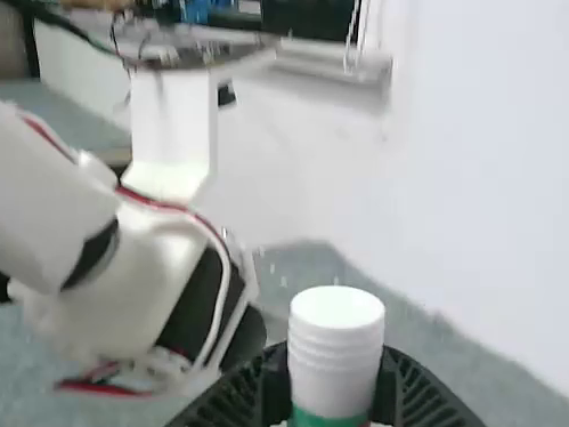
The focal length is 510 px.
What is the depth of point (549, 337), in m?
0.527
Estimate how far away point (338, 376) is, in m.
0.111
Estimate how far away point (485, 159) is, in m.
0.542
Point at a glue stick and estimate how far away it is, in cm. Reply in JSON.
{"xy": [328, 417], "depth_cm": 11.5}
